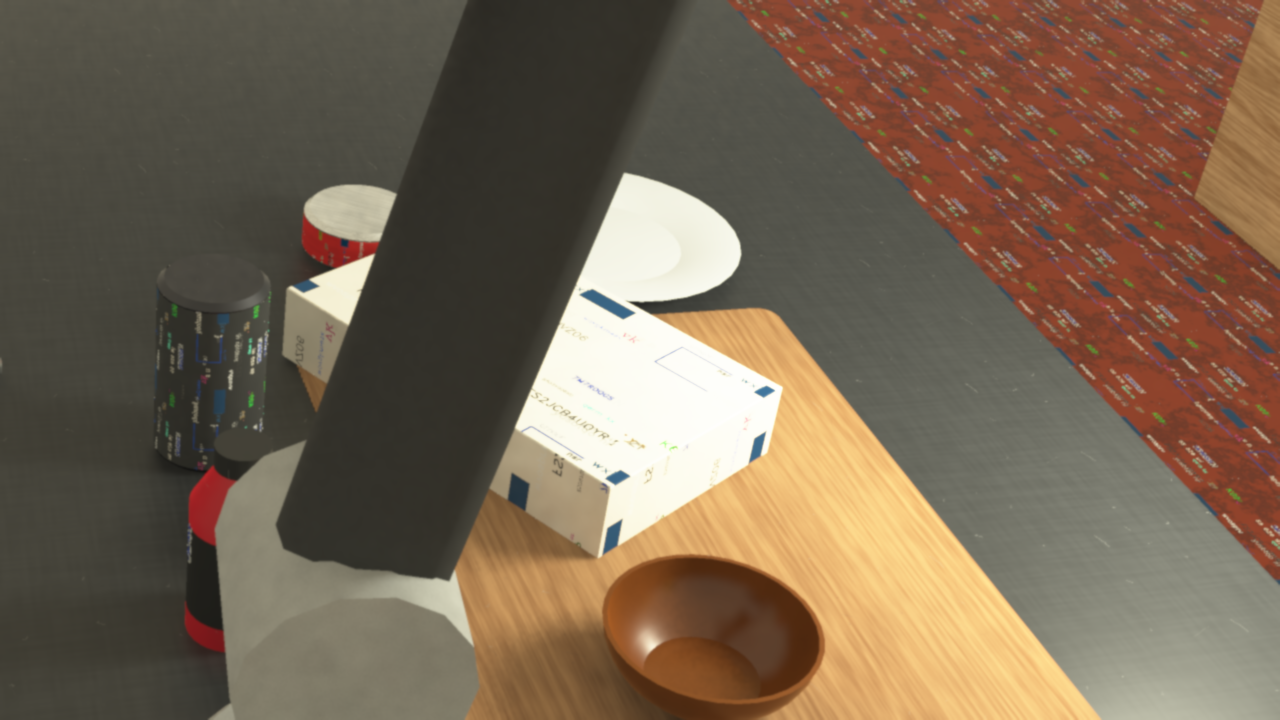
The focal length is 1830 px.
Relative to the camera, is the can at (208,355) nearer than the point at (367,175)? Return a boolean. -> True
Estimate the extra distance from the camera to the point at (648,501) compared with the point at (493,6). In mm, please. No need to be exact. -> Roughly 460 mm
Looking at this photo, what's the depth of the bowl at (711,637)? In mm, please. No need to be exact. -> Roughly 1060 mm
